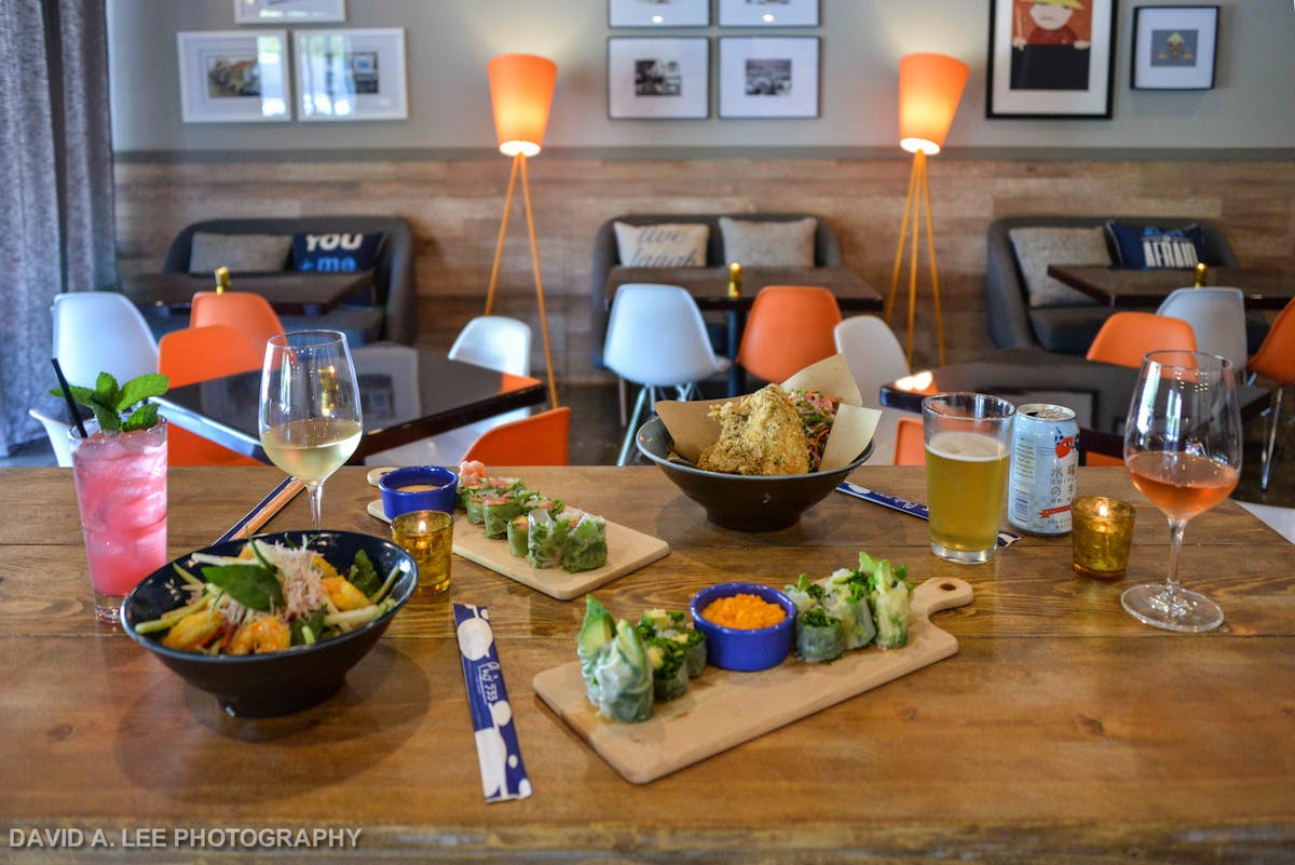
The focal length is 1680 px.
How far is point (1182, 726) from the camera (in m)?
1.29
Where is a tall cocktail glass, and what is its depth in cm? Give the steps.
Location: (121, 509)
Edge pixels: (116, 620), (121, 431)
Size in the image = sqrt((121 - 116)**2 + (620 - 431)**2) = 189 px
Physical size ~ 16.2 cm
Depth = focal length * physical size / size in the image = 1680 * 16.2 / 189 = 144.0 cm
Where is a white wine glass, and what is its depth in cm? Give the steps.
Location: (1183, 468)
Edge pixels: (1172, 629), (1187, 351)
Size in the image = sqrt((1187 - 1172)**2 + (629 - 351)**2) = 278 px
Physical size ~ 23.5 cm
Depth = focal length * physical size / size in the image = 1680 * 23.5 / 278 = 142.0 cm
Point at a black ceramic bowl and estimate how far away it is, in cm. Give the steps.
Location: (285, 665)
Edge pixels: (153, 652), (412, 593)
Size in the image = sqrt((412 - 153)**2 + (652 - 593)**2) = 266 px
Physical size ~ 20.4 cm
Depth = focal length * physical size / size in the image = 1680 * 20.4 / 266 = 128.8 cm
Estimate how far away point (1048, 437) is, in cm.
160.0
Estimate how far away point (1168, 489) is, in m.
1.43
